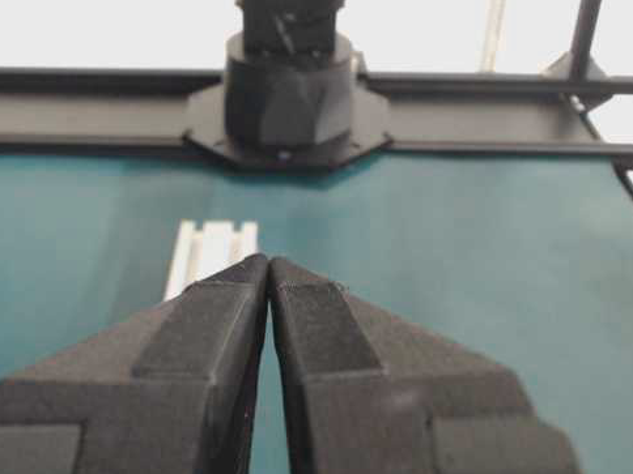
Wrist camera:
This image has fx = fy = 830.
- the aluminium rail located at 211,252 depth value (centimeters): 62
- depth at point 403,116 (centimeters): 85
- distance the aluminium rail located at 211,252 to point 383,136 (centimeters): 24
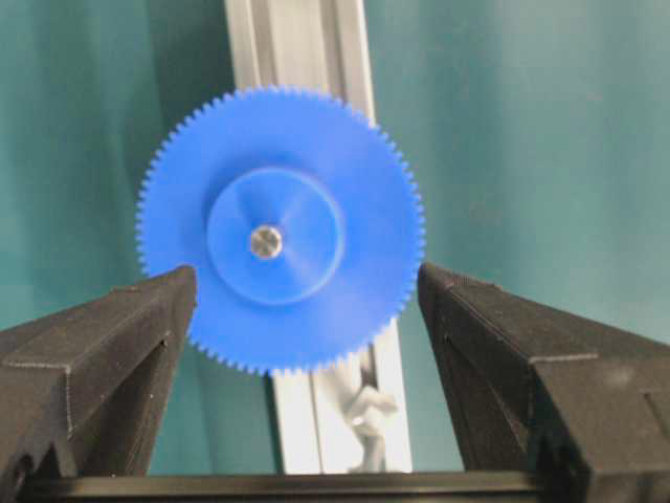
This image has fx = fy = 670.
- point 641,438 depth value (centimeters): 9
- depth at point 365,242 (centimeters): 26
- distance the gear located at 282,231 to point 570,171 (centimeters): 13
